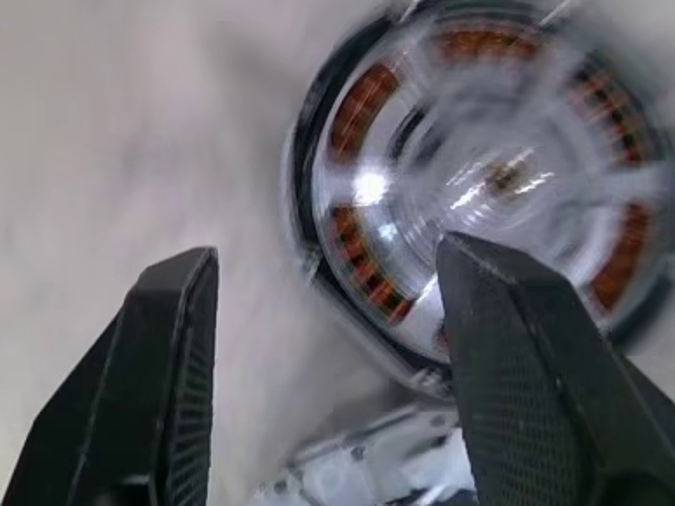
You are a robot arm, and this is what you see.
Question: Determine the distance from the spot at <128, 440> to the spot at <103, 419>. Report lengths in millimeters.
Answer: 4 millimeters

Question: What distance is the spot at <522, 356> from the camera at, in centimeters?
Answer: Somewhere near 7.5 centimeters.

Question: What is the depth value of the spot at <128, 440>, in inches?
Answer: It's roughly 2.4 inches from the lens.

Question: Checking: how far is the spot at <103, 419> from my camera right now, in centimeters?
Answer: Its depth is about 6.4 centimeters.

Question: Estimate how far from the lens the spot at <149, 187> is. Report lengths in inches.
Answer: 6.6 inches.

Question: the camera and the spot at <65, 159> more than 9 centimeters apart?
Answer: yep

